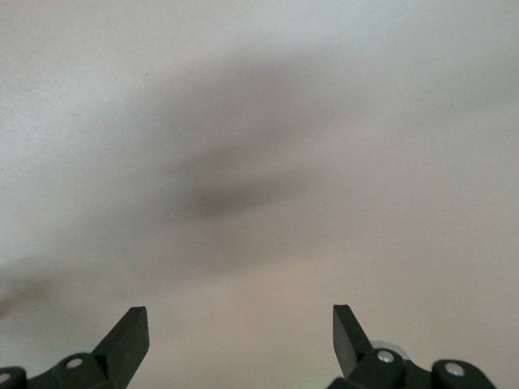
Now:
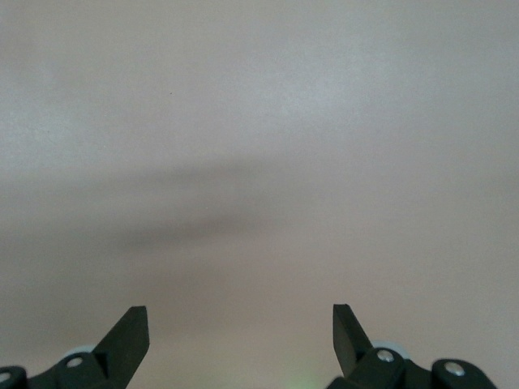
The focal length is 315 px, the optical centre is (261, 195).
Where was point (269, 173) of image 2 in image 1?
[332, 170]
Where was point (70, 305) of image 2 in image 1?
hidden
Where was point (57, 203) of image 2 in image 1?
[56, 255]
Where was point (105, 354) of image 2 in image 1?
on the gripper
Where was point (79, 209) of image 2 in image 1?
[84, 259]
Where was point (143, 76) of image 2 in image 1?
[97, 60]
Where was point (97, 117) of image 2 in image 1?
[59, 138]
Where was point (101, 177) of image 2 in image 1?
[96, 216]
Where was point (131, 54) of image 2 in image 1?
[67, 26]
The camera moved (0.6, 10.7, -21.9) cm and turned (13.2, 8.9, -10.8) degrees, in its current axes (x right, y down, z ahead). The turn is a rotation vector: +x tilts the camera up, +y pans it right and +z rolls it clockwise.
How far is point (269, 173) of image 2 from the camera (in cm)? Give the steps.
In image 1: (332, 170)
Lens distortion: small
Corrected for the turn = (332, 170) rotated by (-13.2, -8.9, 10.8) degrees = (279, 252)
Parallax in y = 252 - 173 = 79 px
Pixels from centre = 252 - 195 = 57 px
Depth = (focal length * move down - pixels from centre * move ahead) / parallax = (315 * 10.7 - 57 * (-21.9)) / 79 = (3370.5 - (-1248.3)) / 79 = 4618.8 / 79 = 58.5 cm
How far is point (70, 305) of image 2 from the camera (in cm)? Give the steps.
In image 1: hidden, so can't triangulate
Depth ≈ 64.6 cm
